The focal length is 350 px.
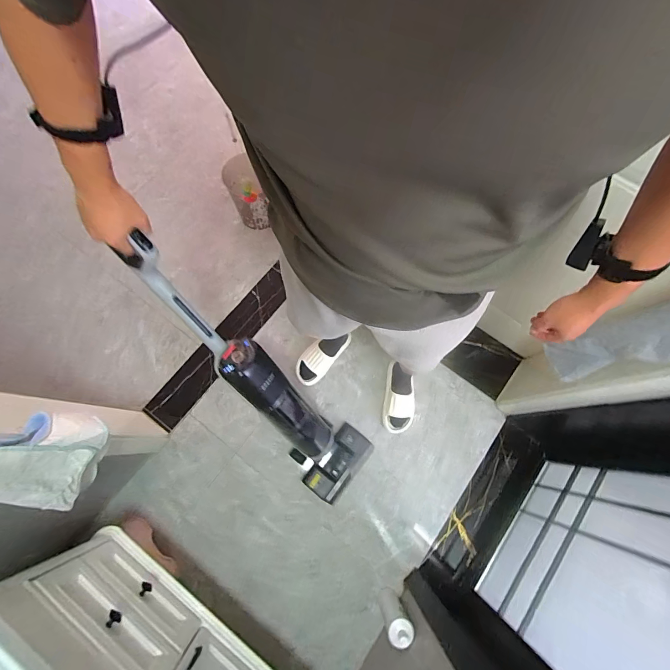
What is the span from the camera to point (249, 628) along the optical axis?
123.3 centimetres

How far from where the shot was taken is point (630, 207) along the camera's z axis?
45.8 cm

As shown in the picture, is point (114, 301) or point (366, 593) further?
point (114, 301)

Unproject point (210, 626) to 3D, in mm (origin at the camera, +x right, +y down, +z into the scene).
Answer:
(-350, 822, 983)

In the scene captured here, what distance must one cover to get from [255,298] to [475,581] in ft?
4.61

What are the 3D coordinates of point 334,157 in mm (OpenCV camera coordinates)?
(0, -132, 260)

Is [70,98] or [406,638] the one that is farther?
[406,638]

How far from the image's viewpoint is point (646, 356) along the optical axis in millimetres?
693

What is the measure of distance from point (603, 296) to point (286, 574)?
1.41 metres

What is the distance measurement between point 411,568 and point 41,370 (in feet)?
5.58

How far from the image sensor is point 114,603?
0.83 metres

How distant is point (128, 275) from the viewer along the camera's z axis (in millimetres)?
1693

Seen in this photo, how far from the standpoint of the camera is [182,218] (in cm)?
173.5

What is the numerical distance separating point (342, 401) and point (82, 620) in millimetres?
994

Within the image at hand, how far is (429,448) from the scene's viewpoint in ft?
4.68

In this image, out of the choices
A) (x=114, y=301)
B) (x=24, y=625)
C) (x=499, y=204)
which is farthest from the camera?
(x=114, y=301)

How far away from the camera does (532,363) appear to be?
1.48 m

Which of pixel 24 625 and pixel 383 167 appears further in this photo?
pixel 24 625

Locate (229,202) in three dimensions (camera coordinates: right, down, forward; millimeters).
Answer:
(-523, -659, 1733)

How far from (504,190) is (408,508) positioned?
54.52 inches

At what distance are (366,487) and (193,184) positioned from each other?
1686 millimetres

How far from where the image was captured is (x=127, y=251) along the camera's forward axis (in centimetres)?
61.9

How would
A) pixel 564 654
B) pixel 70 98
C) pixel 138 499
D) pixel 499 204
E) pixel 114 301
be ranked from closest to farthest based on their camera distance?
pixel 499 204, pixel 70 98, pixel 564 654, pixel 138 499, pixel 114 301
